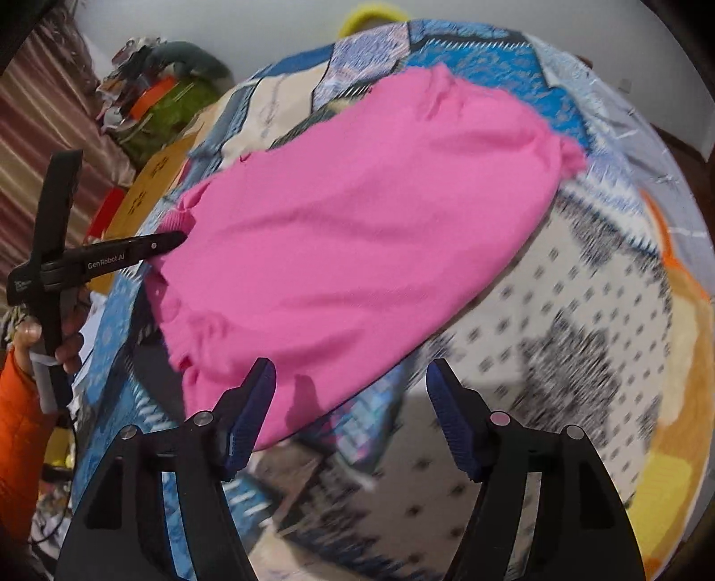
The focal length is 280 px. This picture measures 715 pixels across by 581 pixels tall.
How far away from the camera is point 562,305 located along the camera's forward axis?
138 millimetres

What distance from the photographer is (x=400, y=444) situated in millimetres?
119

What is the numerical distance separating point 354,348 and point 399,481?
72 mm

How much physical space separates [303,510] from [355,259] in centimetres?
13.7

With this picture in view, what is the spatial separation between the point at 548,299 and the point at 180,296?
25.8 centimetres

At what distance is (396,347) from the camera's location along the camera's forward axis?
0.14 m

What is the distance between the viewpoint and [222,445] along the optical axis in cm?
6.5

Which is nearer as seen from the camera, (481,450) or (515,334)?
(481,450)

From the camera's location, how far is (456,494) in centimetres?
9.6

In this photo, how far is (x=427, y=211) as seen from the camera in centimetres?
14.8

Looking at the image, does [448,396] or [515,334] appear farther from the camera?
[515,334]

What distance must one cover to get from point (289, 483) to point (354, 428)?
4.6 cm

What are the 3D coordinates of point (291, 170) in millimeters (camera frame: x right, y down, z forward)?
(-44, -95, 190)

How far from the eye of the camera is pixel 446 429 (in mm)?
85

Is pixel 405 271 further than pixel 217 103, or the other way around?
pixel 217 103

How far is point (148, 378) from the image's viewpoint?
159mm

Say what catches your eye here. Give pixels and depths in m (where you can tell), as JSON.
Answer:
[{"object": "orange blanket", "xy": [683, 357]}, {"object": "green bag", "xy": [173, 110], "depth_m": 0.965}]

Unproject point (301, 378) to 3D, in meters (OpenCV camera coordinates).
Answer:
(-0.025, 0.043, 0.139)
